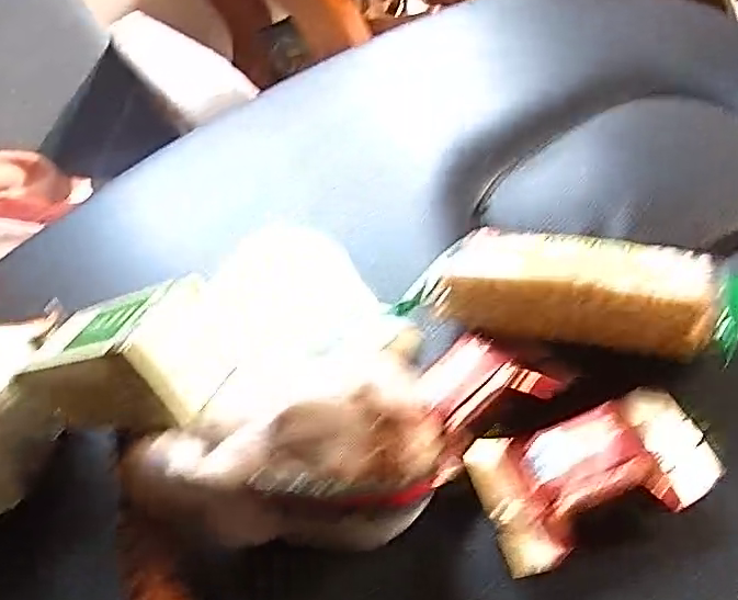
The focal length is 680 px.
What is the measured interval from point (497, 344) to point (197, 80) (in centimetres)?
45.8

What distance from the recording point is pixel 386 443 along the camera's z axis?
0.150 m

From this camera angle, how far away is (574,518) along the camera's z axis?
0.171 meters

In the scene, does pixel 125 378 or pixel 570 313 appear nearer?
pixel 125 378

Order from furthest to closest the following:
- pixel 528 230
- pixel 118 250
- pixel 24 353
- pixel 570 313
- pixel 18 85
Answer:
pixel 18 85, pixel 118 250, pixel 528 230, pixel 24 353, pixel 570 313

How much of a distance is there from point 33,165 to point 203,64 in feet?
1.253

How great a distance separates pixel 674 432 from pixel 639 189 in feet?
0.436

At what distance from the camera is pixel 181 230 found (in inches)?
13.99

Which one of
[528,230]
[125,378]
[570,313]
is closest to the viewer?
[125,378]

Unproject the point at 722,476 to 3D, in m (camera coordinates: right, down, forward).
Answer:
(0.100, 0.042, 0.165)

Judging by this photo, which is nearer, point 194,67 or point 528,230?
point 528,230

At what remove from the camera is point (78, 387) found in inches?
7.52

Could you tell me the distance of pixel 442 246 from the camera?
273 millimetres

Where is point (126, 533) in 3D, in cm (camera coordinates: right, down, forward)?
(-7.4, 7.1, 18.8)

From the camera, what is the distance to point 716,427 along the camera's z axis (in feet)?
0.579

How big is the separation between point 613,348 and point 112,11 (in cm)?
119.6

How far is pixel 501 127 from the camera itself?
0.328 metres

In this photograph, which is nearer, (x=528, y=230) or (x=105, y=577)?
(x=105, y=577)

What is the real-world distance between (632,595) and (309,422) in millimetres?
93

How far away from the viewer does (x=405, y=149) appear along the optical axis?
34.0 centimetres

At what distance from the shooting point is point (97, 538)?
21.7 centimetres

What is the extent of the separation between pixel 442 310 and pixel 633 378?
0.214 feet

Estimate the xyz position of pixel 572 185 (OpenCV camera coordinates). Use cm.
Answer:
(8.8, -5.1, 27.9)
